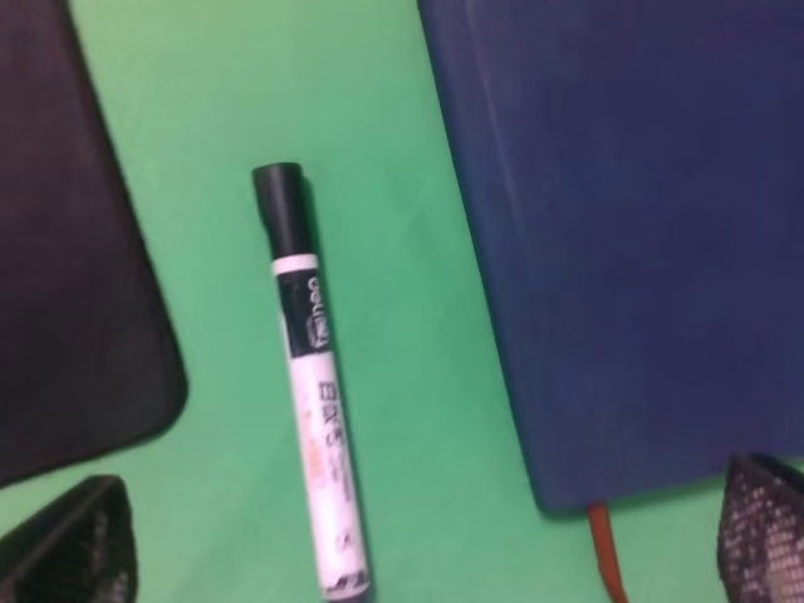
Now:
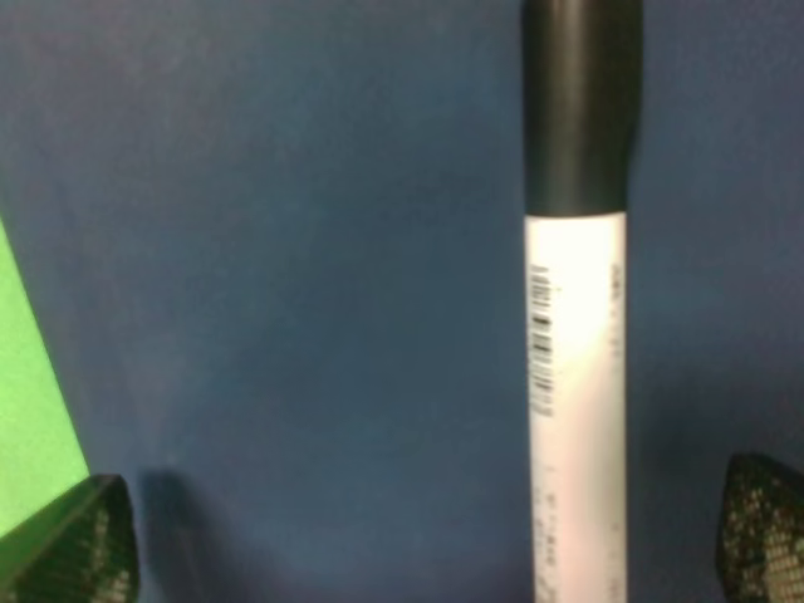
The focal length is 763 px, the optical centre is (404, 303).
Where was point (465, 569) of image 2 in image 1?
[663, 223]
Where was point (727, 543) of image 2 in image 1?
on the gripper
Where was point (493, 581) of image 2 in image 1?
[679, 230]
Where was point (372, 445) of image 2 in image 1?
[606, 147]
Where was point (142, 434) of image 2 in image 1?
[480, 141]
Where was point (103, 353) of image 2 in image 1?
[462, 97]
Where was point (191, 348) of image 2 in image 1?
[509, 92]
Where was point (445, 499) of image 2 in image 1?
[649, 180]
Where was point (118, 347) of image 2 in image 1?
[470, 93]
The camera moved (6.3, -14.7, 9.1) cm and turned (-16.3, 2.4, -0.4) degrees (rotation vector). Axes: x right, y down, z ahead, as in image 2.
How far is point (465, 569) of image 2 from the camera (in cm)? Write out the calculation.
Match in image 1: (663, 223)
Lens distortion: small
Corrected for the turn = (663, 223) rotated by (16.3, -2.4, 0.4) degrees = (647, -5)
Disparity in y = -5 − 569 = -574 px
Pixels from centre = -5 − 303 = -308 px
Depth = (focal length × move down − pixels from centre × move ahead) ÷ disparity = (763 × (-14.7) − (-308) × 9.1) ÷ (-574) = (-11216.1 − (-2802.8)) ÷ (-574) = -8413.3 ÷ (-574) = 14.7 cm
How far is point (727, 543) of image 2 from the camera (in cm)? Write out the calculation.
Match in image 1: it moves with the camera, so can't triangulate
Depth by eye ≈ 11.9 cm
